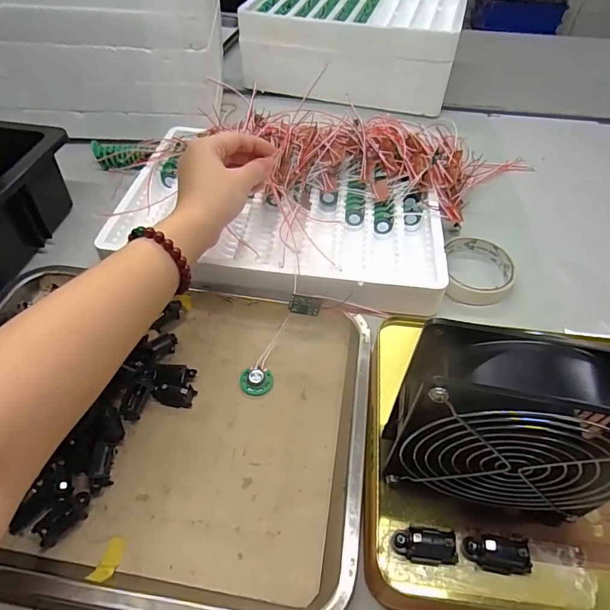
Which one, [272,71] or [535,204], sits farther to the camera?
[272,71]

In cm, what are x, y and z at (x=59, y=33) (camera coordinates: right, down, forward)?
(-30.4, -33.7, 53.5)

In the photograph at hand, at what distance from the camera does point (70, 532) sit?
297 mm

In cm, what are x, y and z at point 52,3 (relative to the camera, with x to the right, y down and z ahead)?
(-29.9, -35.7, 51.1)

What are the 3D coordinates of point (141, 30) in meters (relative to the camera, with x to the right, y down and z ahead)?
(-0.200, -0.336, 0.529)

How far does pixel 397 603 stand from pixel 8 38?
715mm

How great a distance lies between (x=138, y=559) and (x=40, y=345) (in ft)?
0.52

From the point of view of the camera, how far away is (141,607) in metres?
0.25

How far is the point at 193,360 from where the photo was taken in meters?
0.39

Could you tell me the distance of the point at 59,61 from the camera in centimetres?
54.7

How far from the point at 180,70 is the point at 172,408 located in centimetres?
43.0

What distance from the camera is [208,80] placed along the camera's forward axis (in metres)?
0.57

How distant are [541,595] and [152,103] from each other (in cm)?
64.9

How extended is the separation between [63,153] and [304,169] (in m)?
0.33

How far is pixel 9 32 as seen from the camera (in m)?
0.53

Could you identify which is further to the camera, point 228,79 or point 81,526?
point 228,79

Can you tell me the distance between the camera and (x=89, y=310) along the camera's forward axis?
260mm

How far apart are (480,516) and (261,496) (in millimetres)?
149

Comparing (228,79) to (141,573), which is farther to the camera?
(228,79)

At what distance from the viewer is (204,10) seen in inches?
20.69

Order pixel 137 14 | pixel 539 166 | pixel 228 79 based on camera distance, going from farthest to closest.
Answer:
pixel 228 79, pixel 539 166, pixel 137 14

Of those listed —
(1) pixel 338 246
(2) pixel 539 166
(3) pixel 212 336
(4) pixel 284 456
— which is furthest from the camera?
(2) pixel 539 166

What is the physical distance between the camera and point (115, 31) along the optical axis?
53.4 cm
